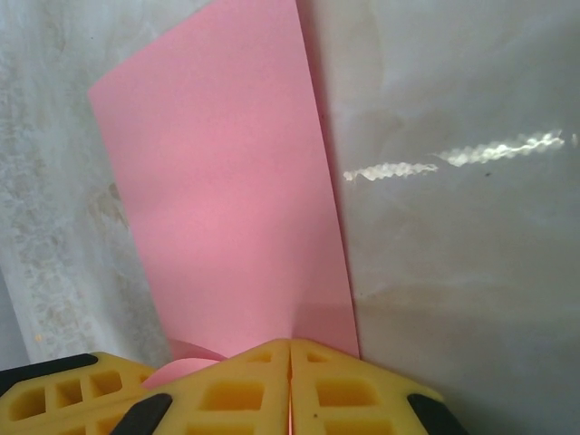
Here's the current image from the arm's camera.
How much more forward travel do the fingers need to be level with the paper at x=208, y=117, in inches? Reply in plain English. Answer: Roughly 1.2 inches.
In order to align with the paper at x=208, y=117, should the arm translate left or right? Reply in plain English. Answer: It's left for the paper at x=208, y=117.
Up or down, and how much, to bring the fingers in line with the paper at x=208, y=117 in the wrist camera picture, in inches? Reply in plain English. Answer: Shift 2.2 inches up to line up.
